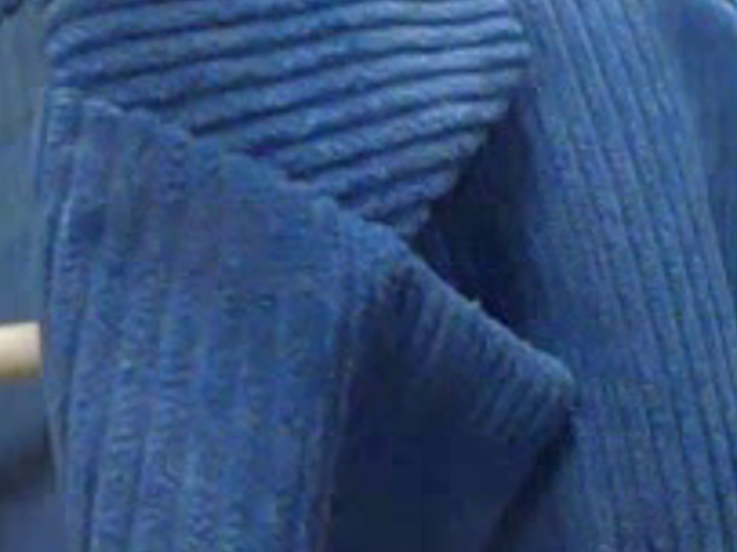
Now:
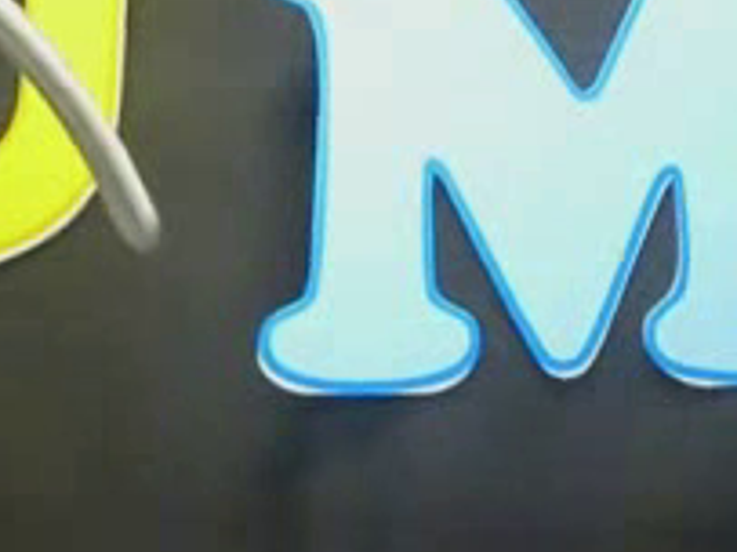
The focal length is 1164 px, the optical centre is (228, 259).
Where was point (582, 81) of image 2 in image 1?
out of view
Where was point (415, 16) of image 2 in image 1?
out of view
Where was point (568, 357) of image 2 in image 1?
out of view
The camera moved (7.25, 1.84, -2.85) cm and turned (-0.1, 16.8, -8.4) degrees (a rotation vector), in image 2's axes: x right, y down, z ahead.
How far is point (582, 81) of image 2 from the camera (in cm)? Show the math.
Same point in image 1: out of view, so can't triangulate
Depth ≈ 62.3 cm
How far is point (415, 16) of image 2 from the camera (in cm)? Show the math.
Same point in image 1: out of view, so can't triangulate
Depth ≈ 65.4 cm
